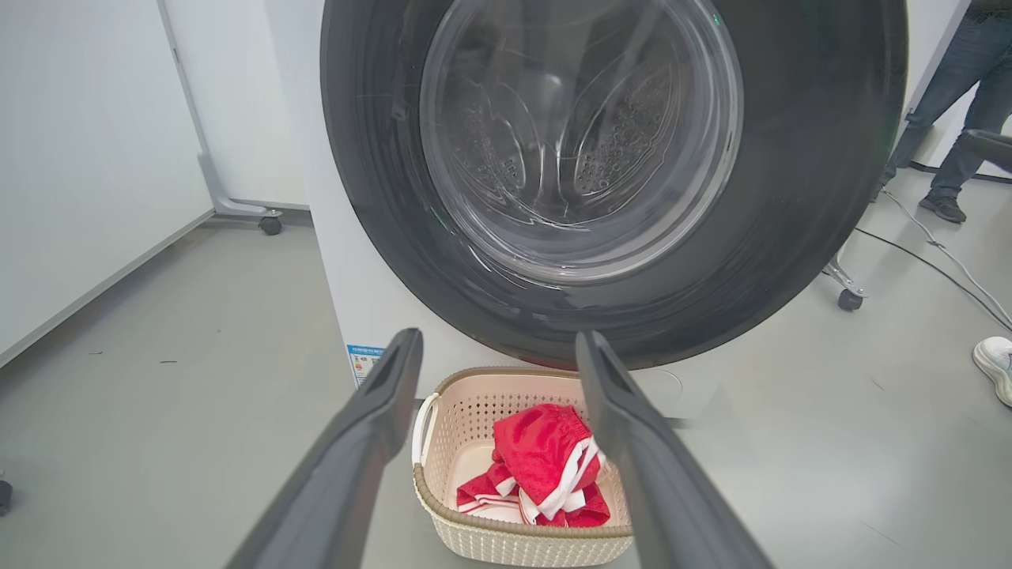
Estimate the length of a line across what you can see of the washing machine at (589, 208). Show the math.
Real span: about 53.1 cm
Endpoints: (311, 208), (863, 208)
Span in the image = 863 - 311 = 552 px
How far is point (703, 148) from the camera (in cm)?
38.6
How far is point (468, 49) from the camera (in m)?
0.373
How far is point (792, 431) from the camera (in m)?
0.676
